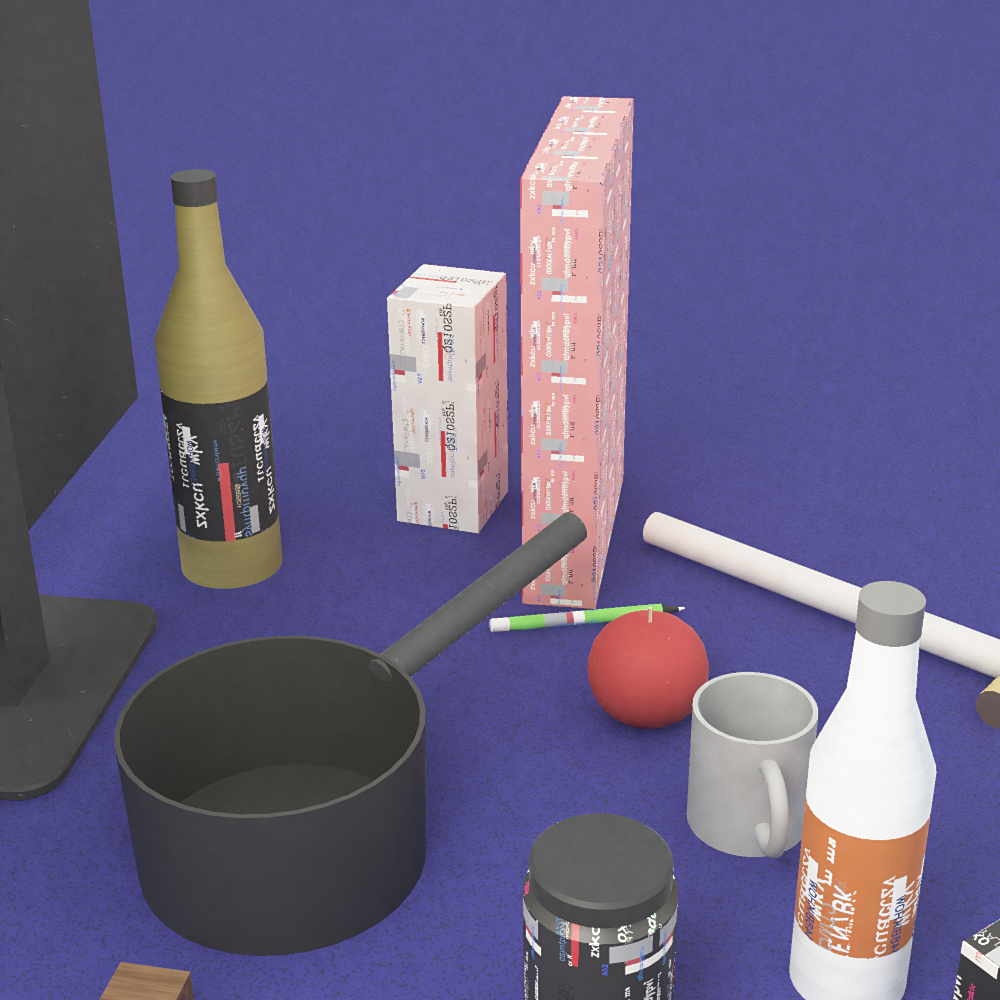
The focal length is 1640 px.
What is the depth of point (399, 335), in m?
1.22
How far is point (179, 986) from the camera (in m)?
0.81
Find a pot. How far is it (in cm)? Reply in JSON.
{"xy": [291, 757], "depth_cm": 101.3}
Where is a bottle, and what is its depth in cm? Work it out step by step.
Pixel: (866, 814)
Opposite edges: (807, 786), (932, 799)
Apparent span = √((932 - 807)² + (799 - 786)²) = 126 px
Actual span ≈ 5.8 cm
Distance from the camera = focal length × actual span / apparent span = 1640 × 5.8 / 126 = 75.5 cm
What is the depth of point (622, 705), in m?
1.02
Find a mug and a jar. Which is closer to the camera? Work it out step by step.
Mug: at (749, 772), depth ≈ 91.4 cm
Jar: at (599, 912), depth ≈ 74.2 cm
Compare the depths: 74.2 < 91.4
Closer to the camera: jar
